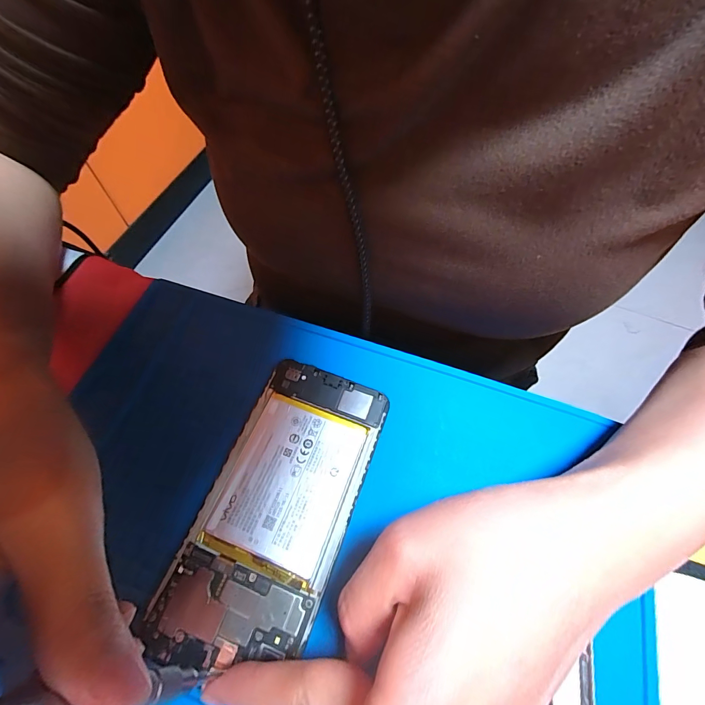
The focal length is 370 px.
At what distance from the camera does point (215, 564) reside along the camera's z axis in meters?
0.17

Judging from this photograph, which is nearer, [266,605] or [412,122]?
[412,122]

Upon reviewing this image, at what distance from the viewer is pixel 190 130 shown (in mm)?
1234

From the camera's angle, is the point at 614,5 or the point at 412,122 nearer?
the point at 614,5

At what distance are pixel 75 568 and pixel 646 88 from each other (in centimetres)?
22.8

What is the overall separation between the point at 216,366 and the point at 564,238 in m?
0.19

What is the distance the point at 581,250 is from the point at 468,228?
0.05m

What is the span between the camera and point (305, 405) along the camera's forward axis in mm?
210

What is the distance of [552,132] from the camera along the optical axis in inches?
5.37

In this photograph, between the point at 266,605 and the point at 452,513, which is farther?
the point at 266,605

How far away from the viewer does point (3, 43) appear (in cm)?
18.4

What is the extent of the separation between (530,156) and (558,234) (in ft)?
0.11

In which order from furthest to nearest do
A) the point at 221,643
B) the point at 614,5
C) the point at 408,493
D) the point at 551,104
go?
the point at 408,493 → the point at 221,643 → the point at 551,104 → the point at 614,5

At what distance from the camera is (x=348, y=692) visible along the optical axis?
12.1cm

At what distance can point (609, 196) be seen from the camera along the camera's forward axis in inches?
5.64

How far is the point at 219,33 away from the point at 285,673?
0.25m

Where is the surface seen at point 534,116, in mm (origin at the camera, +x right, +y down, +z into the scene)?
(68, -87, 138)

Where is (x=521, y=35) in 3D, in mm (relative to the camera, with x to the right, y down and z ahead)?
(54, -101, 119)

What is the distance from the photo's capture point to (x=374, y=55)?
0.437ft

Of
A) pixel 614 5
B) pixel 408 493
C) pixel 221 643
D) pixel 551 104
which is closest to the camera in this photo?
pixel 614 5

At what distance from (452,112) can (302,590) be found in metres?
0.21

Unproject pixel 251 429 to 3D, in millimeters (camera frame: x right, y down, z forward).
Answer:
(-55, 42, 204)

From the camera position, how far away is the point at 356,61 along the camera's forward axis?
0.14 m
